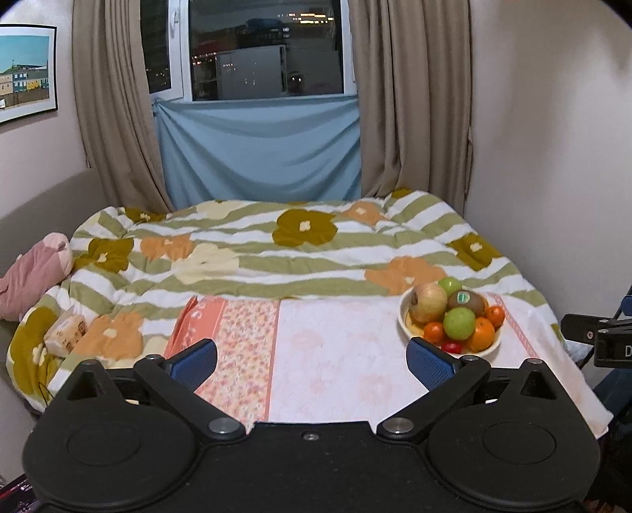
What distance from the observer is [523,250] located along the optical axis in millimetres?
1086

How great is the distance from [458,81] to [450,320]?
1.46 meters

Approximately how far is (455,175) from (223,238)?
1.29 metres

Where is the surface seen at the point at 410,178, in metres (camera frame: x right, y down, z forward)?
(0.505, -0.489, 1.388)

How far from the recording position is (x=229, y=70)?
1308 mm

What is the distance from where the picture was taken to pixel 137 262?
100.4 cm

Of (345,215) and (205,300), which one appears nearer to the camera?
(205,300)

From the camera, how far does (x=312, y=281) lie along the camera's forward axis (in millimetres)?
927

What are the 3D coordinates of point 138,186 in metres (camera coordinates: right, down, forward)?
(-0.989, -0.499, 1.423)

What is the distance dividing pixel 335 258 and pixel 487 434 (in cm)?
98.5

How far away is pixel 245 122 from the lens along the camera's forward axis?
4.754ft

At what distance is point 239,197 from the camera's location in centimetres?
166.7

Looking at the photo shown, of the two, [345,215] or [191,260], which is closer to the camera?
[191,260]

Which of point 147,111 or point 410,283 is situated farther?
point 147,111

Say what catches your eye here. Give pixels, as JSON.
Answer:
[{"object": "pink plush toy", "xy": [31, 272]}]

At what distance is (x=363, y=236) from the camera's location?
1073 millimetres

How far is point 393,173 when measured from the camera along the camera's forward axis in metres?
1.36

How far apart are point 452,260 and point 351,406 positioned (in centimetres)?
78.5
